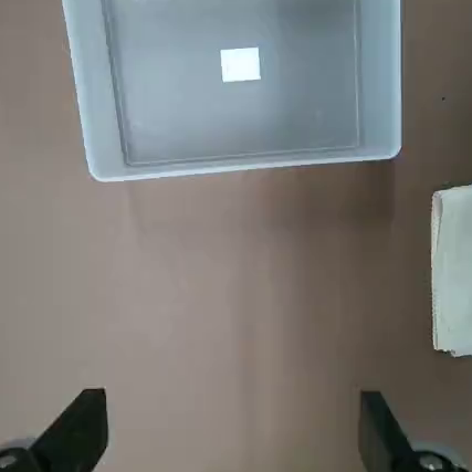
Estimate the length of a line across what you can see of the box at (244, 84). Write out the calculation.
Real size ≈ 32.6 cm
Opposite edges: (75, 84), (400, 84)
Apparent size = 400 − 75 = 325 px
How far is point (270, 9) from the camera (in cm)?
50.3
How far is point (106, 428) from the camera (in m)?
0.143
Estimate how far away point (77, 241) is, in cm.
55.0
